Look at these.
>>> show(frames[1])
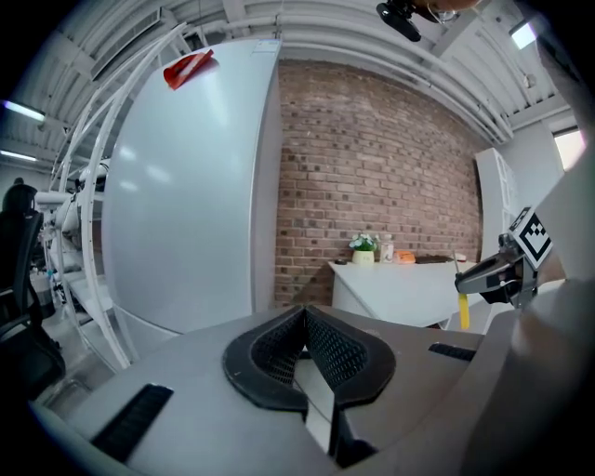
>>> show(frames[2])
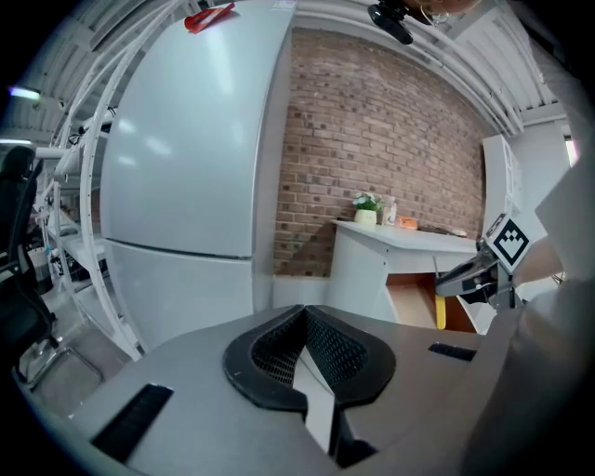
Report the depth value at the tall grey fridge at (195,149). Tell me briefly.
Measured from the camera, the tall grey fridge at (195,149) is 0.190 m away.
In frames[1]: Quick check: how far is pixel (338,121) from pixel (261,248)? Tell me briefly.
The real-world distance between pixel (338,121) and pixel (261,248) is approximately 1.026 m.
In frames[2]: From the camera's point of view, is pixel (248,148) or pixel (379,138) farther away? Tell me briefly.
Looking at pixel (379,138) and pixel (248,148), the one further back is pixel (379,138).
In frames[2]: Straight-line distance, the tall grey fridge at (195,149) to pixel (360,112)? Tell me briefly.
Between the tall grey fridge at (195,149) and pixel (360,112), the distance is 1.019 m.
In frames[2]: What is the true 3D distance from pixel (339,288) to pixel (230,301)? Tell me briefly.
The 3D distance between pixel (339,288) and pixel (230,301) comes to 0.529 m.
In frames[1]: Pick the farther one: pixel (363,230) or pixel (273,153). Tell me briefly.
From the camera's viewpoint, the farther of pixel (363,230) and pixel (273,153) is pixel (363,230).
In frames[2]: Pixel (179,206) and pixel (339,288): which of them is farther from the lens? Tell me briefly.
Comparing how far pixel (179,206) and pixel (339,288) are from the camera, the farther is pixel (339,288).
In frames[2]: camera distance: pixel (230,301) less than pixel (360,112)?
yep
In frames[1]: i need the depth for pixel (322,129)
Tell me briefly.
Seen from the camera, pixel (322,129) lies at a depth of 0.806 m.
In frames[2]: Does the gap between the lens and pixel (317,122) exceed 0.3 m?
yep
